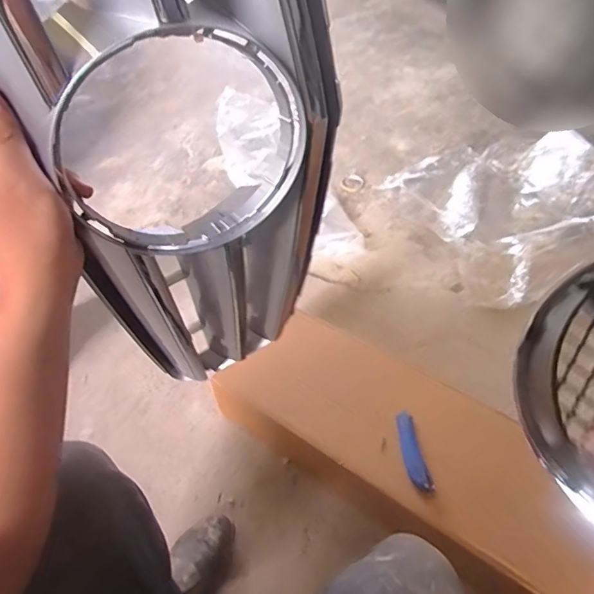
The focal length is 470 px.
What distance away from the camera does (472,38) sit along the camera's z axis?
2.12 metres

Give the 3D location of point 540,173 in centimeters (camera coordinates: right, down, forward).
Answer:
(84.2, -42.8, 162.6)

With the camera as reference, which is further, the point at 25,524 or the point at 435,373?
the point at 435,373

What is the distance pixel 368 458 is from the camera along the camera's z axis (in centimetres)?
85.8

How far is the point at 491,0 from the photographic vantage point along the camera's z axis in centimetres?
199.0

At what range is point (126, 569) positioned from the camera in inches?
18.68

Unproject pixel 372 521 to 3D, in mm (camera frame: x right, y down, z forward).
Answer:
(150, 447, 934)

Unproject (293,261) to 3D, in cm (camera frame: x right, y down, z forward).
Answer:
(-0.4, -4.0, 53.7)

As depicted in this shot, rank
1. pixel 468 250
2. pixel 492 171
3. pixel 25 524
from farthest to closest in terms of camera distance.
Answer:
1. pixel 492 171
2. pixel 468 250
3. pixel 25 524

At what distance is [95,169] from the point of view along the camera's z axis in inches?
76.36

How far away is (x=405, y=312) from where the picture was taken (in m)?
1.31

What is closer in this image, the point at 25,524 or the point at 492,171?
the point at 25,524

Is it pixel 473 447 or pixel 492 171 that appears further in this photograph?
pixel 492 171

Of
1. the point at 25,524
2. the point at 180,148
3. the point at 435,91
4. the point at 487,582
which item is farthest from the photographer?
the point at 435,91

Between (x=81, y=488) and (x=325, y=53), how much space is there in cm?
45.5

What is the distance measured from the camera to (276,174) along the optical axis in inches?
15.97

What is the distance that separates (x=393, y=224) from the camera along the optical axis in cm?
162.7

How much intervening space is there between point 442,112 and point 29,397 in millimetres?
2120

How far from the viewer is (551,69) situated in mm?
1903

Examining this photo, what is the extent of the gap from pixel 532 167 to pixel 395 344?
36.25 inches

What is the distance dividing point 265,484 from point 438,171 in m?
1.28

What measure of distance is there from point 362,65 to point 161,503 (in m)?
2.24

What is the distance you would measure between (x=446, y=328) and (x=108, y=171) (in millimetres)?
1457
